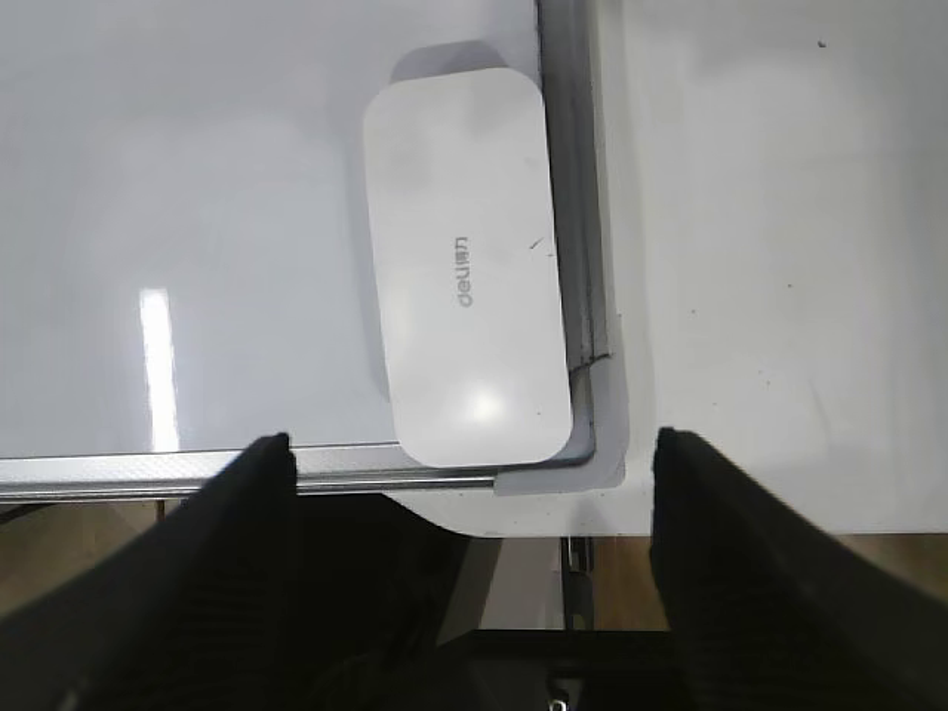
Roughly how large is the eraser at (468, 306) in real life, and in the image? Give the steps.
Physical span ~ 15.1 cm
Edges: (445, 46), (483, 465)
Span in pixels = sqrt((483 - 445)**2 + (465 - 46)**2) = 421 px
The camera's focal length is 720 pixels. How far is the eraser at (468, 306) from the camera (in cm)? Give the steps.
Distance from the camera = focal length * physical span / span in pixels = 720 * 15.1 / 421 = 25.8 cm
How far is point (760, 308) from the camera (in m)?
0.27
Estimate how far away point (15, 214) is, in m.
0.30
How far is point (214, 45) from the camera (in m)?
0.28
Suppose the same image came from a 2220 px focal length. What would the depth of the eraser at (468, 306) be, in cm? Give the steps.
Distance from the camera = focal length * physical span / span in pixels = 2220 * 15.1 / 421 = 79.6 cm
